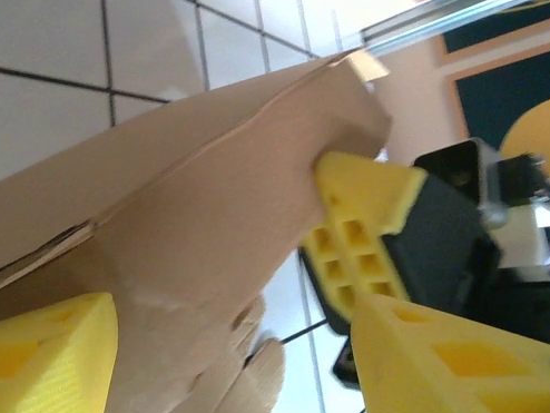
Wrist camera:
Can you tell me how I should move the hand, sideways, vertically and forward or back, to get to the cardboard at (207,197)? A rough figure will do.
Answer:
1 centimetre left, 0 centimetres up, 4 centimetres forward
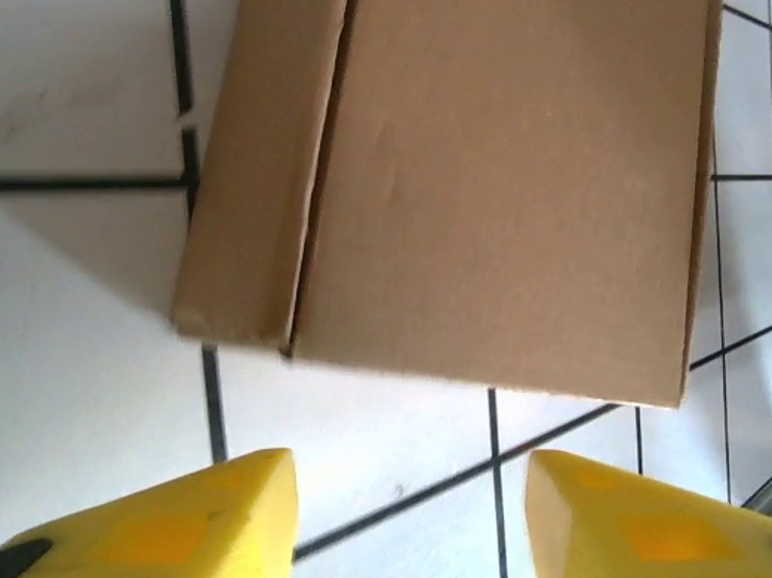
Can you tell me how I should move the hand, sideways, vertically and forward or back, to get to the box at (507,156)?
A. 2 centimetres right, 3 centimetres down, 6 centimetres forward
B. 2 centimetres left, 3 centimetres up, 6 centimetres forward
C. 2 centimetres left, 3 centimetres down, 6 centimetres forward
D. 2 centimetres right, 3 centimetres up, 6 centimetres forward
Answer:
D
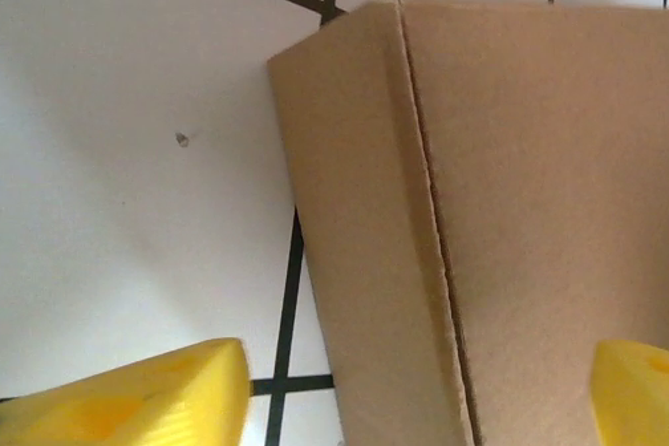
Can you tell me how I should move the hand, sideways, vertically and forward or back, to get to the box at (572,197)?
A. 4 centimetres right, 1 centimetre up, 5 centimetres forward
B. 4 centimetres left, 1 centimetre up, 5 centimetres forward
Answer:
A
